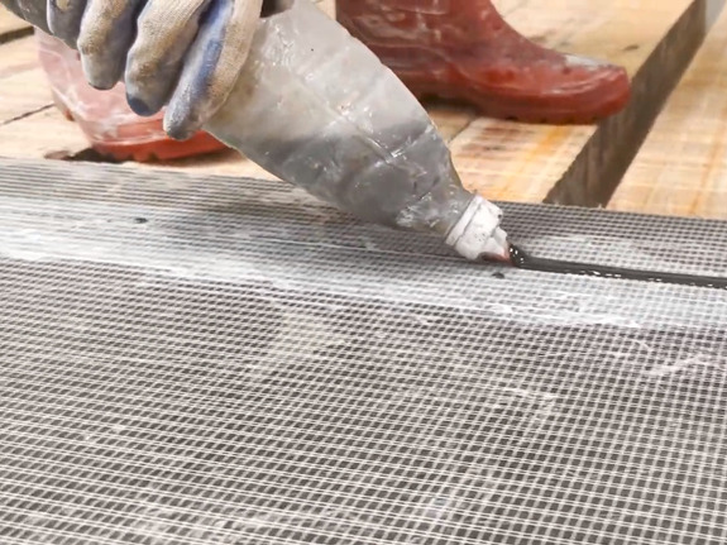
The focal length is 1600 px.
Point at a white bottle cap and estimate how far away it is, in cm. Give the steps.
Pixel: (479, 232)
Edges: (473, 196), (483, 256)
Size in pixels = √((483 - 473)² + (256 - 196)²) = 61 px
Real size ≈ 3.1 cm
Depth = focal length × real size / size in pixels = 1600 × 3.1 / 61 = 81.3 cm
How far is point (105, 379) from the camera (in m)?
0.722
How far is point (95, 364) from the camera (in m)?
0.733
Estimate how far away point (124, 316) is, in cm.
77.3
